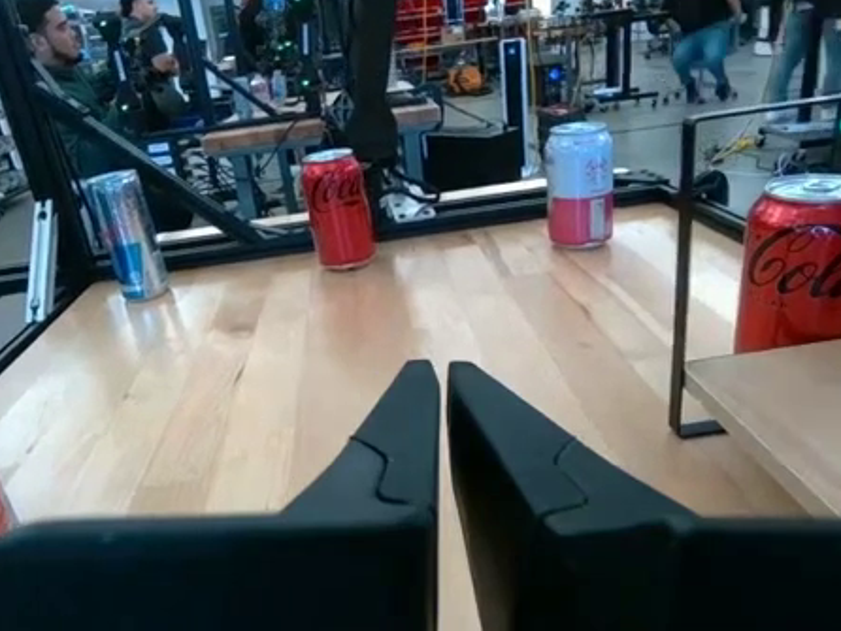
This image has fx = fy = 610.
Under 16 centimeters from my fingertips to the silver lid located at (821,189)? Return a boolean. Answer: False
